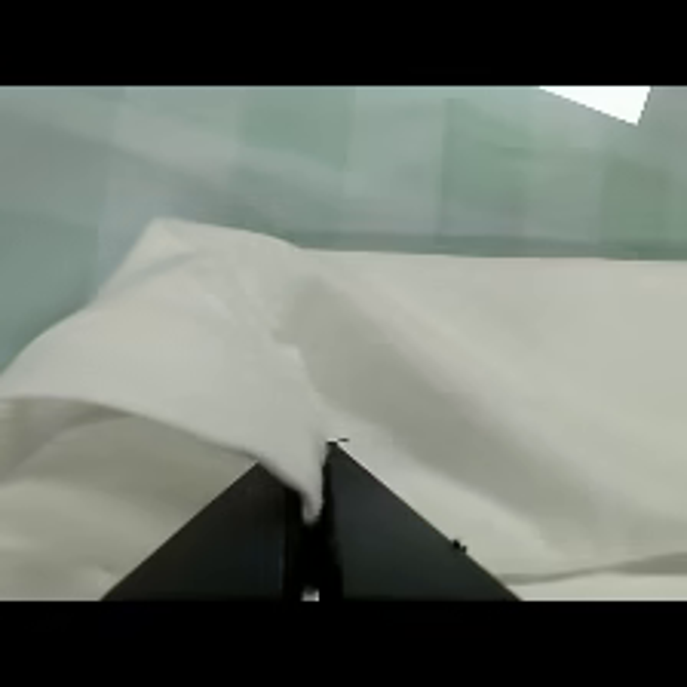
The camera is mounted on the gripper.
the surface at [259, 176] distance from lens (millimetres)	246
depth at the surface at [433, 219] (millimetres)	274
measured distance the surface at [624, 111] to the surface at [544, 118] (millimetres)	46
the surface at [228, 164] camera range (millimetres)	241
